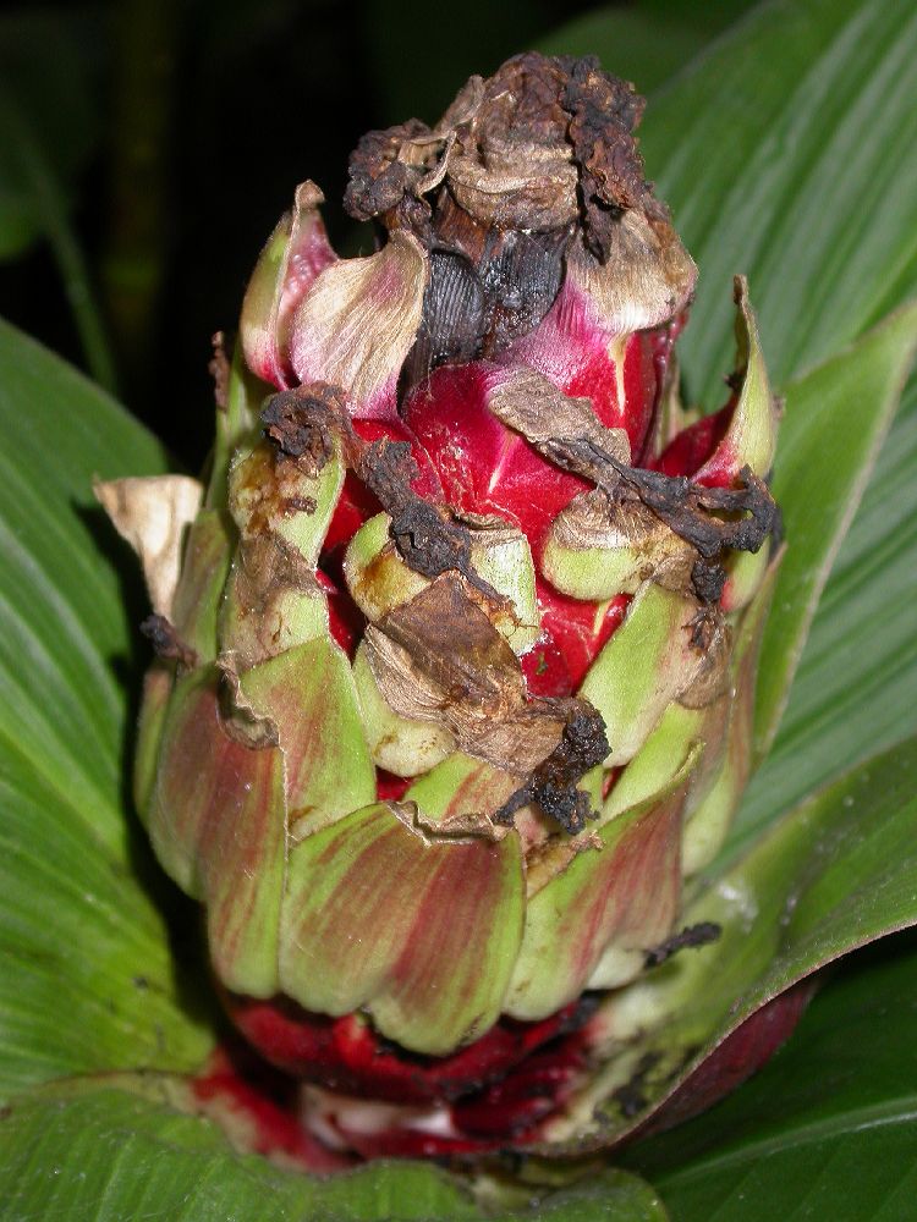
object length the dried brown tip of bud @ x=514, y=154 (meters) = 0.028
est. length of the white petal fragment (meters) = 0.016
the white petal fragment depth from viewpoint (meters) = 0.229
